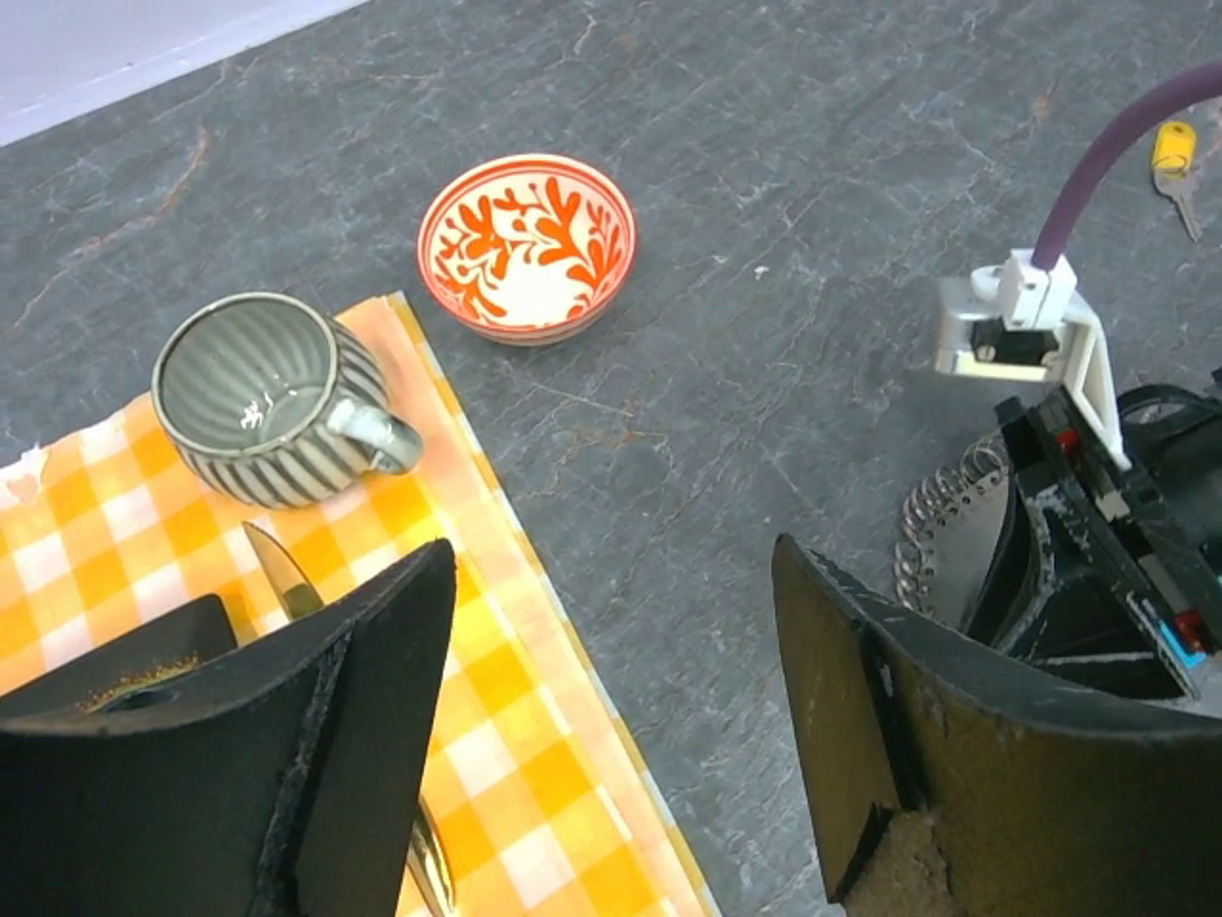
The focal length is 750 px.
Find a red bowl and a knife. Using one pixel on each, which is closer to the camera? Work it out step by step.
Red bowl: pixel (527, 239), depth ~ 43.5 cm
Knife: pixel (298, 597), depth ~ 37.5 cm
Compare the depths: 37.5 < 43.5
Closer to the camera: knife
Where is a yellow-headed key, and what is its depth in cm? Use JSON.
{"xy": [1177, 138], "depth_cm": 47.0}
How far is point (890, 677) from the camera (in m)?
0.089
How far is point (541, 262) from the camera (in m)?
0.435
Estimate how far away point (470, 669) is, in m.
0.358
